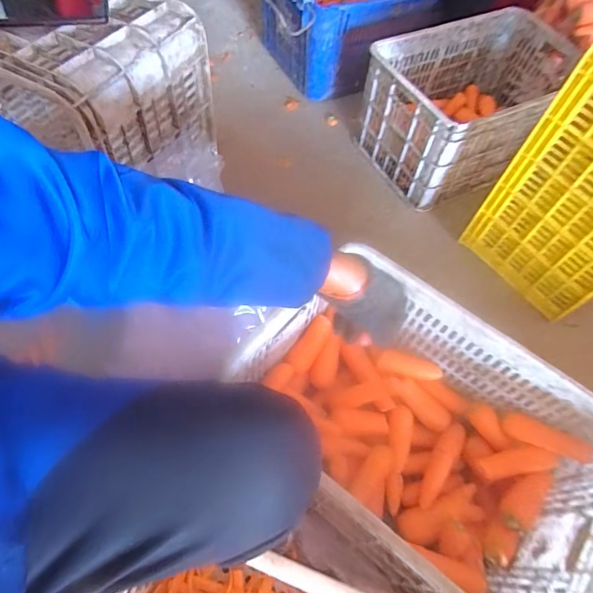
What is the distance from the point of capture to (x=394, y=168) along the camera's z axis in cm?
117.7

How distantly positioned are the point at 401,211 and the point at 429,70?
0.429 m

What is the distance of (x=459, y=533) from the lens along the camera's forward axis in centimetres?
66.4

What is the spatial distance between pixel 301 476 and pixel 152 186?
26.0 centimetres

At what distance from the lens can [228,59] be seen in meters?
1.461

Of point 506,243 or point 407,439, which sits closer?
point 407,439

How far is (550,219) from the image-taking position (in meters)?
0.883

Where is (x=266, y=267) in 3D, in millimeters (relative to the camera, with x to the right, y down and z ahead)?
(-28, -26, 395)

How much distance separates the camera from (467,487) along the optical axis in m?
0.731

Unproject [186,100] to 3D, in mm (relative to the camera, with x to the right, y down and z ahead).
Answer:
(-179, -317, 703)

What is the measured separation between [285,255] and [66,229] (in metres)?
0.185

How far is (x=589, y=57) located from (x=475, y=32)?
65.2cm

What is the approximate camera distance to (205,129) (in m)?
0.758

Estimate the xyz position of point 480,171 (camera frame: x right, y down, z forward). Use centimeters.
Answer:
(49.6, -33.6, 117.3)

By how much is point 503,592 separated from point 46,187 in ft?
2.555

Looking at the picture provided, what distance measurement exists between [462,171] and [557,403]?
68.2cm

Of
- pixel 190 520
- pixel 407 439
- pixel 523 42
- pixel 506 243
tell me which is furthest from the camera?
pixel 523 42

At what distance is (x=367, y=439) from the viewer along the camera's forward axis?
0.750 m

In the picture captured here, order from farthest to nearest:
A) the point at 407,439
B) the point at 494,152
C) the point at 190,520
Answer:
the point at 494,152, the point at 407,439, the point at 190,520

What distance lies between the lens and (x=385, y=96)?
1.134m

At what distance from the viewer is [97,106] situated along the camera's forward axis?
1.764 feet

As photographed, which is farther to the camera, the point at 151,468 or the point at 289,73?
the point at 289,73

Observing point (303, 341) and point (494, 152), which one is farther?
point (494, 152)
